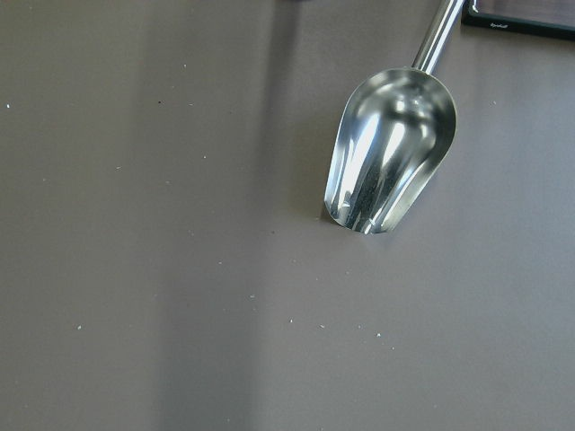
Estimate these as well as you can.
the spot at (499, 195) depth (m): 0.390
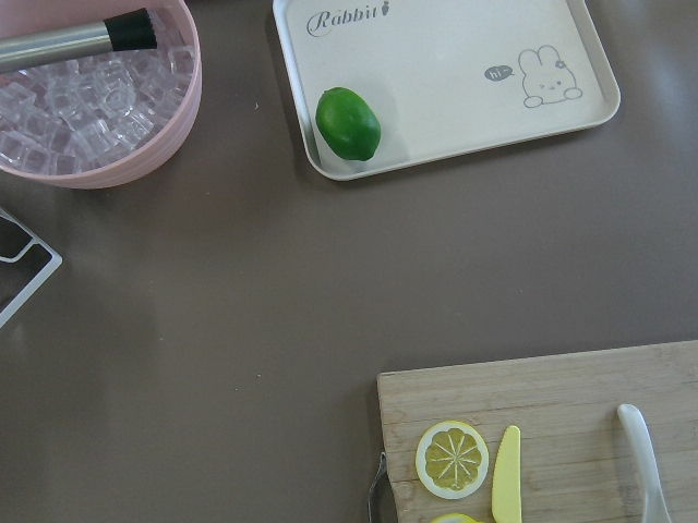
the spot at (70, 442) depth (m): 0.419
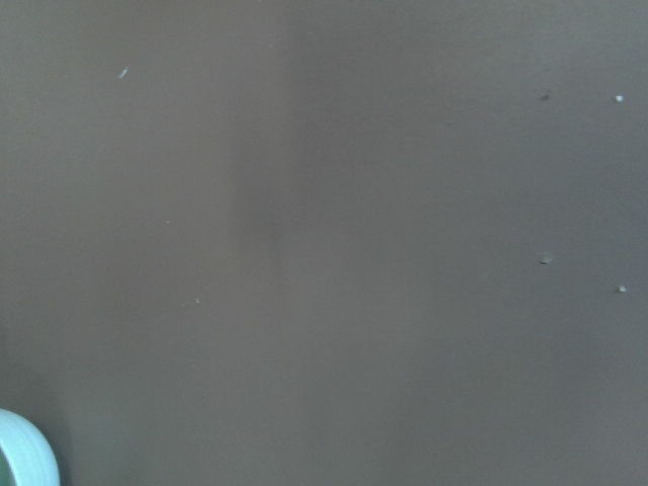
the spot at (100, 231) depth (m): 0.365
